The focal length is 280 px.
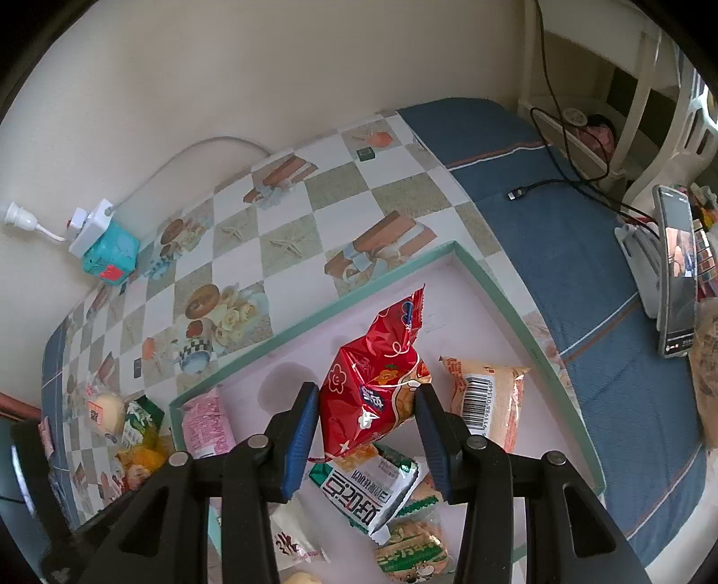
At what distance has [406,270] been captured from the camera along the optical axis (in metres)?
0.208

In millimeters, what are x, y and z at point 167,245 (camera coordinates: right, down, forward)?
(-295, -106, 329)

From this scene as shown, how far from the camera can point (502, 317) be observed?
190mm

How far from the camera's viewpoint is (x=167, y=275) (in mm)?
304

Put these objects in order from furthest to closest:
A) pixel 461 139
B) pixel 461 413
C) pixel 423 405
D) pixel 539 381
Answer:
1. pixel 461 139
2. pixel 539 381
3. pixel 461 413
4. pixel 423 405

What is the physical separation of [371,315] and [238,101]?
0.332 metres

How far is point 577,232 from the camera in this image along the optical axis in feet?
0.701

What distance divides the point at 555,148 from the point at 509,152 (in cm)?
8.6

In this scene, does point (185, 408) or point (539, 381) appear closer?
point (539, 381)

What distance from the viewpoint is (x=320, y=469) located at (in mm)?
161

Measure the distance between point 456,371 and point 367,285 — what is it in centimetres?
8.9

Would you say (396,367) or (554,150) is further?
(554,150)

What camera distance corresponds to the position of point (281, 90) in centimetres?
26.3

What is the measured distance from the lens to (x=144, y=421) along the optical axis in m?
0.207

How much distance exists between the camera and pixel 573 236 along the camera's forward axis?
0.213 metres

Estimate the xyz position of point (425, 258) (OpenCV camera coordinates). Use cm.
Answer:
(4.7, -4.5, 20.5)

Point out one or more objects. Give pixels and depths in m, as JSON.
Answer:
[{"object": "crinkly red foil snack bag", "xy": [375, 382], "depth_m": 0.105}, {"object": "chequered desk", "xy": [287, 216], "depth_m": 0.286}]

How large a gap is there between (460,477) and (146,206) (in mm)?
508
